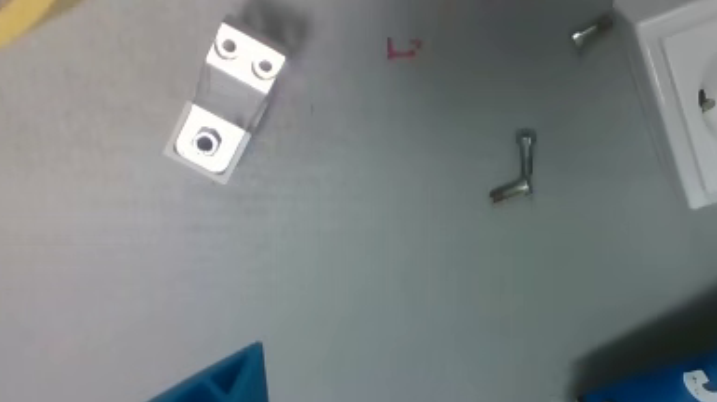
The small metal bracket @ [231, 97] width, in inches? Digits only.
0.8
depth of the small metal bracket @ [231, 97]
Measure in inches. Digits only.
14.0
